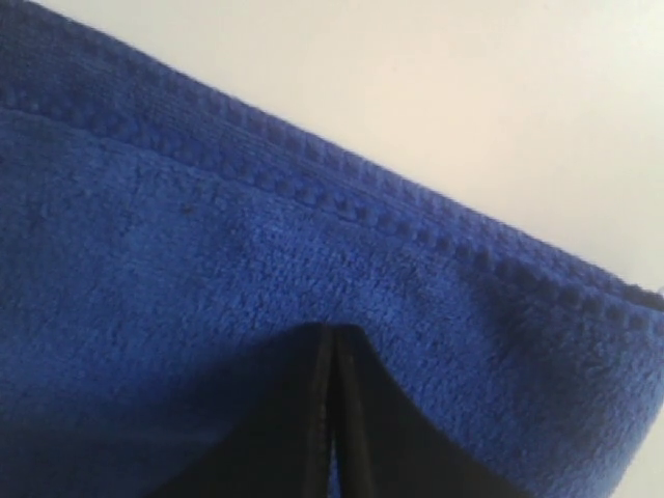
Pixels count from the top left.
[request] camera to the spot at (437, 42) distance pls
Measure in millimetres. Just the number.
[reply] 121
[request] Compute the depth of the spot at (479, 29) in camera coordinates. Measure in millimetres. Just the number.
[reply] 121
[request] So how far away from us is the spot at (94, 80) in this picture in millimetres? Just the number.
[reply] 118
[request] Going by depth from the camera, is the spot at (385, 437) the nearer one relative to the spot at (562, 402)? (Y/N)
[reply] Y.
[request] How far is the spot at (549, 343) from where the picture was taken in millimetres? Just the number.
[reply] 113
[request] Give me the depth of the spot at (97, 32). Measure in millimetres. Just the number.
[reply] 118
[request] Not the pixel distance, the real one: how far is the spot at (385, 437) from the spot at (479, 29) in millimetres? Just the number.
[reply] 94
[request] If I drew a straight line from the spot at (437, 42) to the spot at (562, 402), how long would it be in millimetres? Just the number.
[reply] 87
